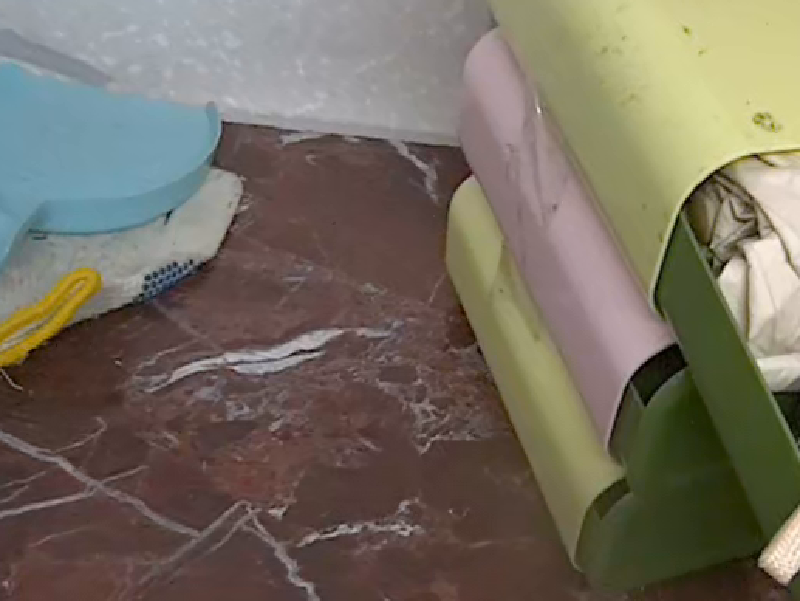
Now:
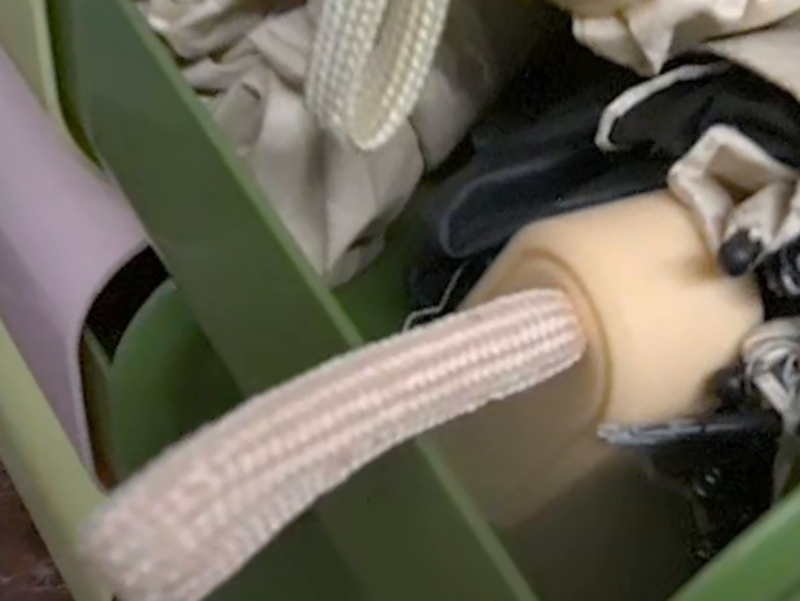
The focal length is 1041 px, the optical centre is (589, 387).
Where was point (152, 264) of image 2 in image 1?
[674, 356]
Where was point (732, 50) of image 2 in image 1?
out of view
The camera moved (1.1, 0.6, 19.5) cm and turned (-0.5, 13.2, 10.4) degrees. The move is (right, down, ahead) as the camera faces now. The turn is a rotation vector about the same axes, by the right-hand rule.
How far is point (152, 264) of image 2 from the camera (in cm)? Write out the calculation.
In image 1: (674, 356)
Lens distortion: small
Corrected for the turn = (674, 356) rotated by (0.5, -13.2, -10.4) degrees = (426, 354)
Parallax in x = 426 - 152 = 274 px
Pixels from centre = 426 - 589 = -163 px
Depth = (focal length * move right - pixels from centre * move ahead) / parallax = (1041 * 1.1 - (-163) * 19.5) / 274 = (1145.1 - (-3178.5)) / 274 = 4323.6 / 274 = 15.8 cm
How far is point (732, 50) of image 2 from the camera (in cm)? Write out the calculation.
In image 1: out of view, so can't triangulate
Depth ~ 13.2 cm
